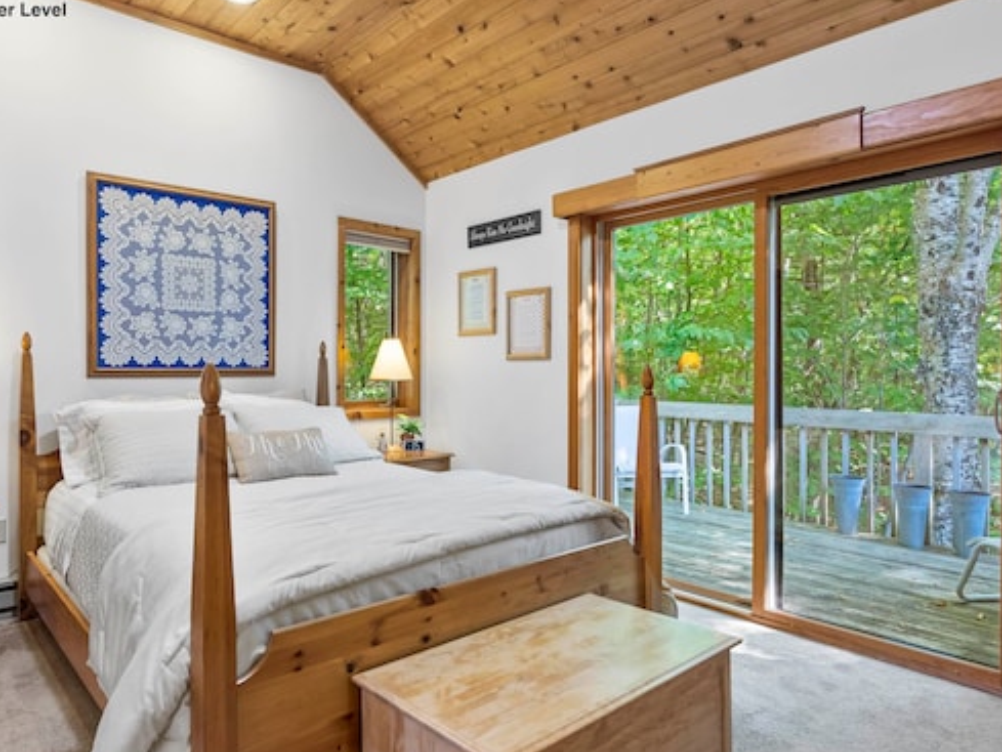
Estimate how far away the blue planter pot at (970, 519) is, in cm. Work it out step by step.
Endpoints: (966, 490), (966, 557)
Real span: about 25.6 cm
Span in pixels = 557 - 490 = 67 px
Focal length: about 680 px
Distance = focal length * real span / span in pixels = 680 * 25.6 / 67 = 259.8 cm
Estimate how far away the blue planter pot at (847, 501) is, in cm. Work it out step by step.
Endpoints: (847, 474), (847, 535)
Real span: about 26.8 cm
Span in pixels = 535 - 474 = 61 px
Distance = focal length * real span / span in pixels = 680 * 26.8 / 61 = 298.8 cm
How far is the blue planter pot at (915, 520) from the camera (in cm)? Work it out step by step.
Endpoints: (913, 483), (913, 549)
Real span: about 27.1 cm
Span in pixels = 549 - 483 = 66 px
Distance = focal length * real span / span in pixels = 680 * 27.1 / 66 = 279.2 cm
